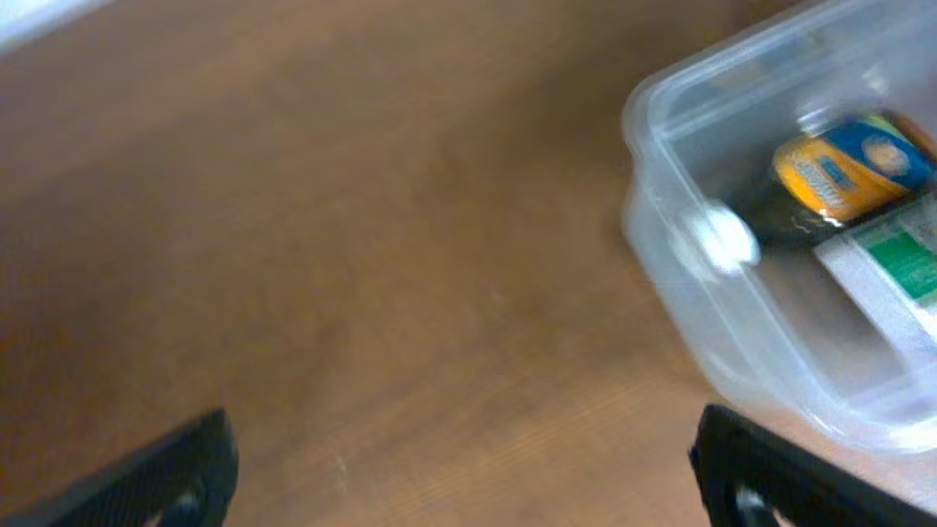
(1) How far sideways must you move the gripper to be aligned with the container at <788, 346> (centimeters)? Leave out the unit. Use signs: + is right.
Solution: 9.9
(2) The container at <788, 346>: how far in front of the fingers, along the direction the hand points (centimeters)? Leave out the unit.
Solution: 4.9
